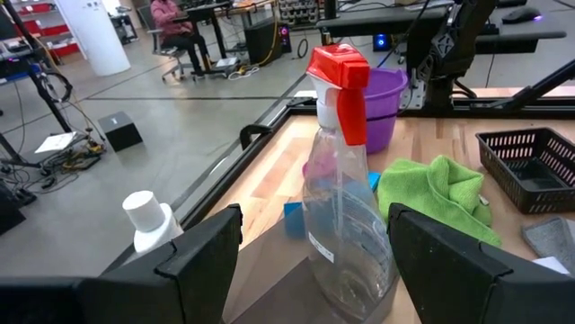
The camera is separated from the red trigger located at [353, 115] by 17.5 cm.
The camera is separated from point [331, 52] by 18.6 cm.
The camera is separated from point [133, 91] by 437.0 cm.
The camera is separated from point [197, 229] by 8.3 cm.
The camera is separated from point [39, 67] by 266.3 cm.
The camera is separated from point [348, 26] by 110.7 cm.
